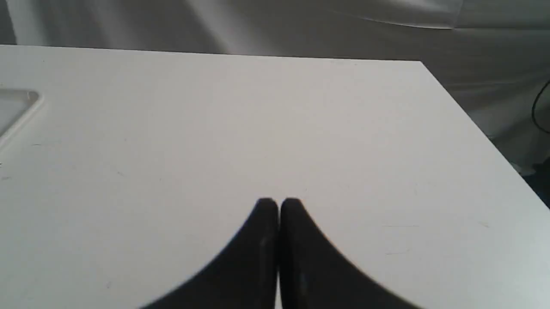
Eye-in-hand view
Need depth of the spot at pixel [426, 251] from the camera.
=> 344 millimetres
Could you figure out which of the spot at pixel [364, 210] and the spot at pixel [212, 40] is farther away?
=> the spot at pixel [212, 40]
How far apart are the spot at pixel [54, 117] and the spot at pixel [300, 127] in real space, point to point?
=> 295 millimetres
